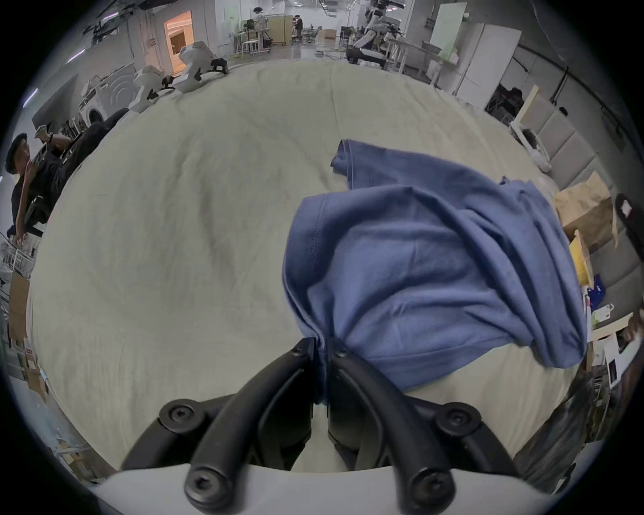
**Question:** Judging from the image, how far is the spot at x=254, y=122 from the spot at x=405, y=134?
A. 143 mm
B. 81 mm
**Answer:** A

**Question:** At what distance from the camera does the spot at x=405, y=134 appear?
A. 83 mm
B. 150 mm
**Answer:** B

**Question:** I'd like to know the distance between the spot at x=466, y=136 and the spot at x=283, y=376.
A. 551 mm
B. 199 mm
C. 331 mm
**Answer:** C

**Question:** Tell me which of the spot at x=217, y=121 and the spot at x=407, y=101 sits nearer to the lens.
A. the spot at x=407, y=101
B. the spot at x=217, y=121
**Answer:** B

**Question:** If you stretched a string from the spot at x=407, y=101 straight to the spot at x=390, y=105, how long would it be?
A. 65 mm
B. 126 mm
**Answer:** A

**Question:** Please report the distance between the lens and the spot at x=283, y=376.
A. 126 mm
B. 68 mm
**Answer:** B

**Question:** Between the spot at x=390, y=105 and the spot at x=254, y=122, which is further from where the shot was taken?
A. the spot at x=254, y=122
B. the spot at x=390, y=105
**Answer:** B

